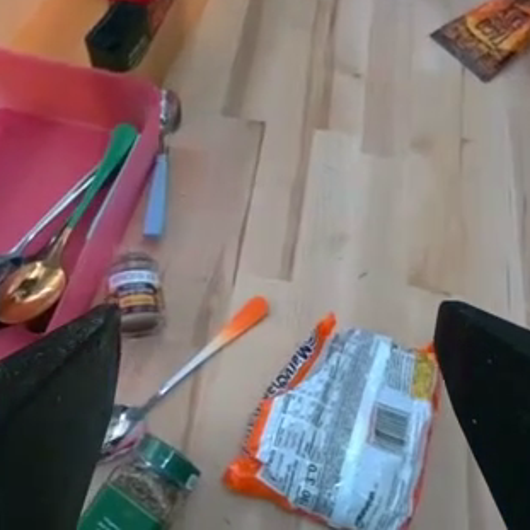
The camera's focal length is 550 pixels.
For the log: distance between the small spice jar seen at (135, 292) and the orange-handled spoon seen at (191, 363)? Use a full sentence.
The distance from the small spice jar to the orange-handled spoon is 0.066 m.
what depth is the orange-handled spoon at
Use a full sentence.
The depth of the orange-handled spoon is 0.395 m.
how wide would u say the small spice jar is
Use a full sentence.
The small spice jar has a width of 0.040 m.
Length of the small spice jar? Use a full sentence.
The object referred to as the small spice jar is roughly 0.058 m long.
